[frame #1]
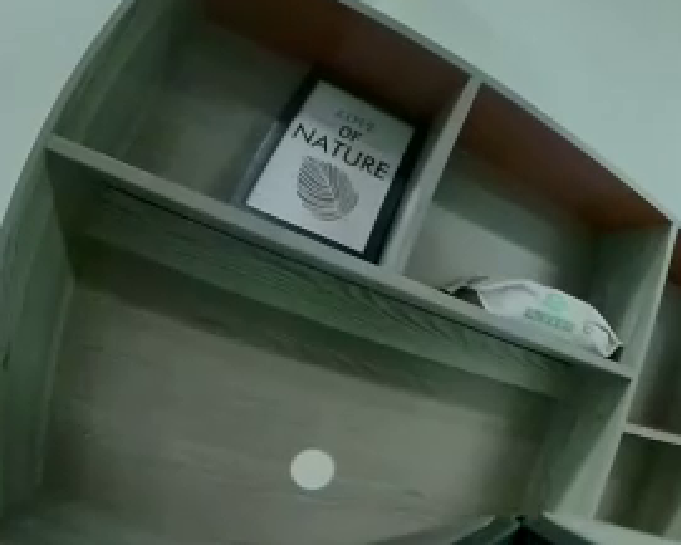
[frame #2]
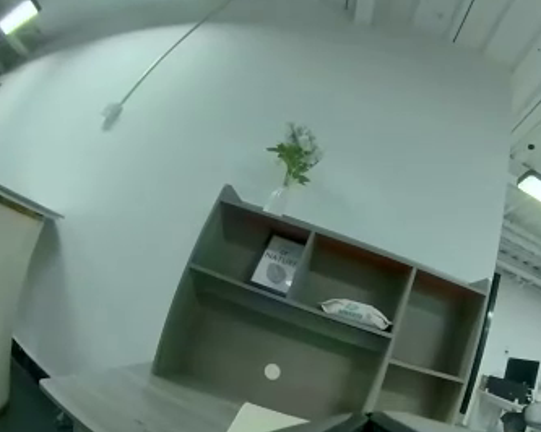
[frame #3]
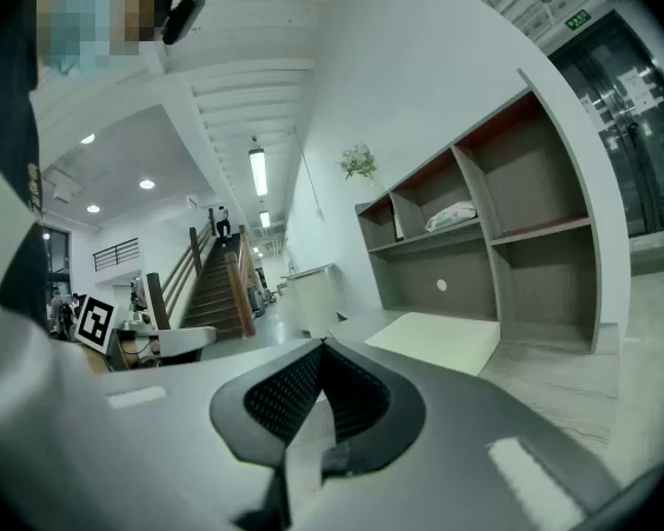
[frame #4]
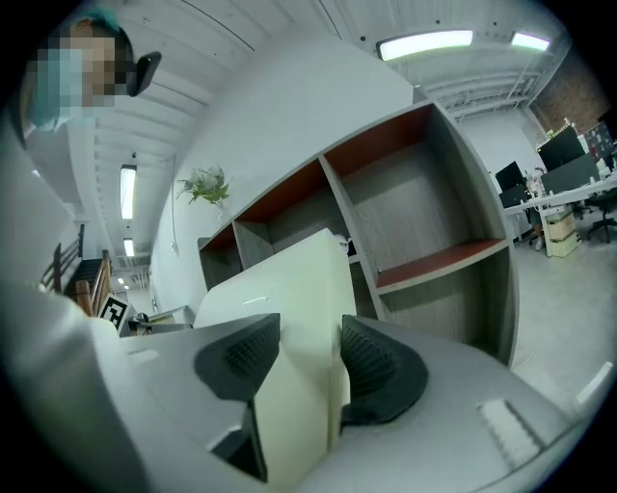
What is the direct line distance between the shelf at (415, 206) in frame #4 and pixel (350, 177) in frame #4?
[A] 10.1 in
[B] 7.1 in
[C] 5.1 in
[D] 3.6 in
B
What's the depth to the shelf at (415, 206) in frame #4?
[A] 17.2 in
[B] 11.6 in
B
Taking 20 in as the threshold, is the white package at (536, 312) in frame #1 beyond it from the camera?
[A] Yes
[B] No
B
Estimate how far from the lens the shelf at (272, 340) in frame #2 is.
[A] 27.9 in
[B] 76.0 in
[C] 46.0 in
A
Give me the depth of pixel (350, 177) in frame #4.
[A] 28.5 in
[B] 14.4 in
B
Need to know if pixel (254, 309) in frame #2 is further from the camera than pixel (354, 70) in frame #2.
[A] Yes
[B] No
B
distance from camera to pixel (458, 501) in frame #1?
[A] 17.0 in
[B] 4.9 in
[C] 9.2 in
A
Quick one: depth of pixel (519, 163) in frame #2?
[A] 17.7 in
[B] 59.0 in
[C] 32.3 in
B
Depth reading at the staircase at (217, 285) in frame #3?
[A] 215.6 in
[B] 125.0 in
B
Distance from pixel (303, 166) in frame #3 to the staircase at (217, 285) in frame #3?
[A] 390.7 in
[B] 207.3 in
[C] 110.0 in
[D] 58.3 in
C
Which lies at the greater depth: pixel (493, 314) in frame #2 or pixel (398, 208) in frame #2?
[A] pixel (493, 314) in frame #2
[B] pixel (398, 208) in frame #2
A
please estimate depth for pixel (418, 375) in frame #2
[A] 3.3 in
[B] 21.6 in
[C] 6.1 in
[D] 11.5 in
B
